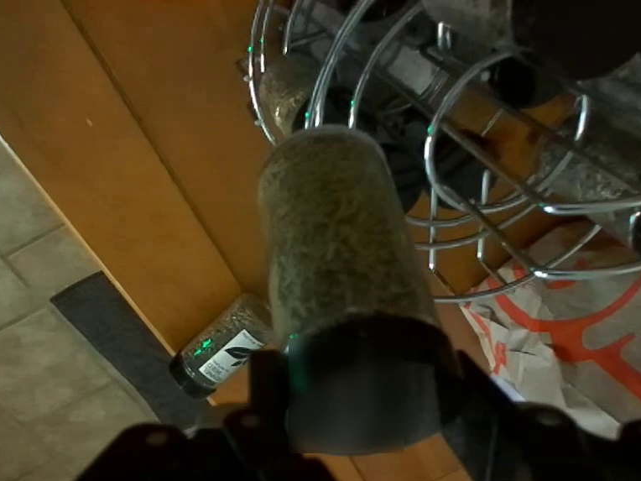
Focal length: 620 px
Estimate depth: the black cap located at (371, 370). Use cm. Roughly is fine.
14 centimetres.

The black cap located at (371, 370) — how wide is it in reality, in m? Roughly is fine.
0.04 metres.

